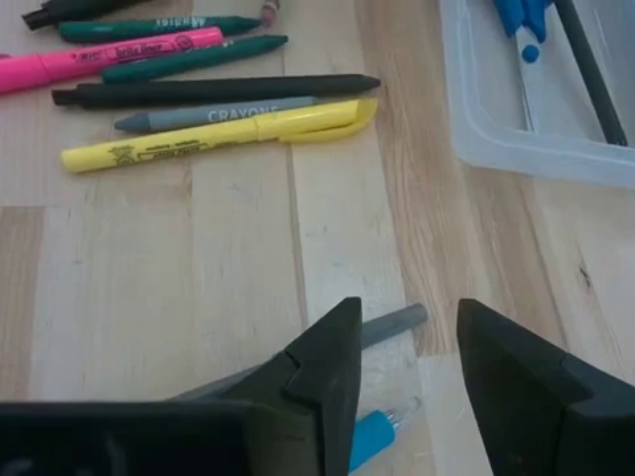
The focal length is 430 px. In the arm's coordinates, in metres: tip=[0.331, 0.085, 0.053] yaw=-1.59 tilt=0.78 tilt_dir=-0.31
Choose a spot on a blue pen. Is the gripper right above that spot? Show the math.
Blue pen: pixel (375, 433)
Spot straight below the gripper: (347, 351)
Gap right in the picture: about 0.010 m
Gap up in the picture: about -0.030 m
Picture right, in the arm's axes = (cos(yaw), sin(yaw)) = (cos(-1.59), sin(-1.59)) = (-0.019, -1.000)
Picture up, in the arm's axes = (-sin(yaw), cos(yaw)) = (1.000, -0.019)
Move = gap right * picture right + gap up * picture up = 0.010 * (-0.019, -1.000) + (-0.030) * (1.000, -0.019) = (-0.030, -0.009) m
Target = tip + move = (0.331, 0.085) + (-0.030, -0.009) = (0.301, 0.076) m
Distance to move = sqrt((-0.030)^2 + (-0.009)^2) = 0.031 m
Lined up (within 0.02 m)? 0.031 >= 0.02, so no
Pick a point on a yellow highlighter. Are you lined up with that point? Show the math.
Yellow highlighter: pixel (217, 136)
Spot straight below the gripper: (347, 351)
Gap right in the picture: about -0.062 m
Gap up in the picture: about 0.088 m
Picture right, in the arm's axes = (cos(yaw), sin(yaw)) = (cos(-1.59), sin(-1.59)) = (-0.019, -1.000)
Picture up, in the arm's axes = (-sin(yaw), cos(yaw)) = (1.000, -0.019)
Move = gap right * picture right + gap up * picture up = -0.062 * (-0.019, -1.000) + 0.088 * (1.000, -0.019) = (0.089, 0.060) m
Target = tip + move = (0.331, 0.085) + (0.089, 0.060) = (0.420, 0.145) m
Distance to move = sqrt(0.089^2 + 0.060^2) = 0.107 m
Lined up (within 0.02 m)? 0.107 >= 0.02, so no
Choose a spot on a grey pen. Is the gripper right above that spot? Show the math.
Grey pen: pixel (394, 324)
Spot straight below the gripper: (347, 351)
Gap right in the picture: about 0.019 m
Gap up in the picture: about 0.011 m
Picture right, in the arm's axes = (cos(yaw), sin(yaw)) = (cos(-1.59), sin(-1.59)) = (-0.019, -1.000)
Picture up, in the arm's axes = (-sin(yaw), cos(yaw)) = (1.000, -0.019)
Move = gap right * picture right + gap up * picture up = 0.019 * (-0.019, -1.000) + 0.011 * (1.000, -0.019) = (0.011, -0.019) m
Target = tip + move = (0.331, 0.085) + (0.011, -0.019) = (0.342, 0.066) m
Distance to move = sqrt(0.011^2 + (-0.019)^2) = 0.022 m
Lined up (within 0.02 m)? 0.022 >= 0.02, so no
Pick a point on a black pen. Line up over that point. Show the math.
Black pen: pixel (217, 90)
Spot straight below the gripper: (347, 351)
Gap right in the picture: about -0.065 m
Gap up in the picture: about 0.115 m
Picture right, in the arm's axes = (cos(yaw), sin(yaw)) = (cos(-1.59), sin(-1.59)) = (-0.019, -1.000)
Picture up, in the arm's axes = (-sin(yaw), cos(yaw)) = (1.000, -0.019)
Move = gap right * picture right + gap up * picture up = -0.065 * (-0.019, -1.000) + 0.115 * (1.000, -0.019) = (0.116, 0.063) m
Target = tip + move = (0.331, 0.085) + (0.116, 0.063) = (0.447, 0.148) m
Distance to move = sqrt(0.116^2 + 0.063^2) = 0.132 m
Lined up already (within 0.02 m)? 0.132 >= 0.02, so no
